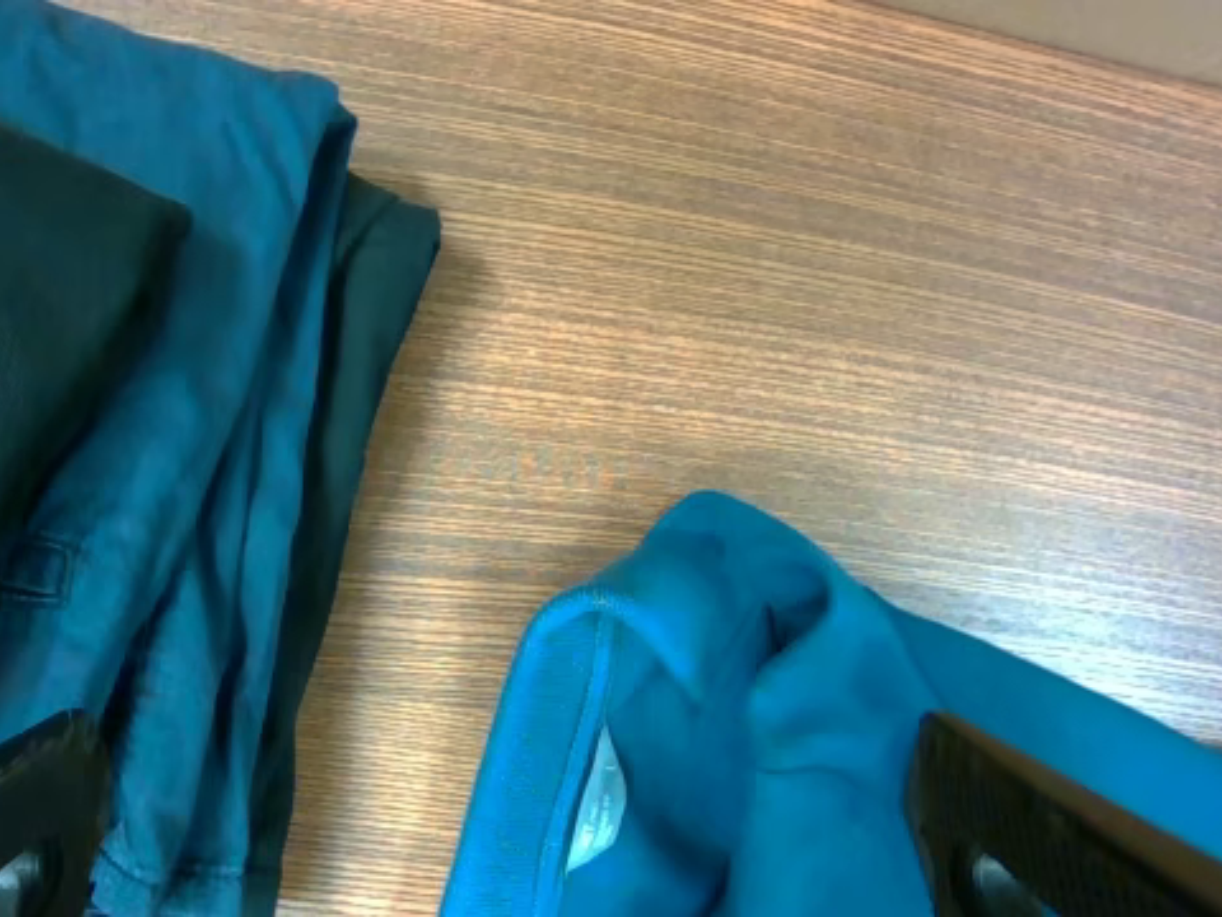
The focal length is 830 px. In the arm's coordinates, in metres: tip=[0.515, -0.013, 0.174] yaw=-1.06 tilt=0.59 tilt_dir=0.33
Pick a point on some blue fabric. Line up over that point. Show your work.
Blue fabric: pixel (136, 589)
Spot straight below the gripper: (442, 626)
Error right in the picture ≈ -0.074 m
Error up in the picture ≈ 0.015 m
Picture right, in the arm's axes = (cos(yaw), sin(yaw)) = (cos(-1.06), sin(-1.06)) = (0.489, -0.872)
Picture up, in the arm's axes = (-sin(yaw), cos(yaw)) = (0.872, 0.489)
Move = error right · picture right + error up · picture up = -0.074 · (0.489, -0.872) + 0.015 · (0.872, 0.489) = (-0.023, 0.072) m
Goal = tip + move = (0.515, -0.013) + (-0.023, 0.072) = (0.492, 0.059) m
Distance to move = √((-0.023)² + 0.072²) = 0.076 m
Lined up already (within 0.02 m)? 0.076 ≥ 0.02, so no
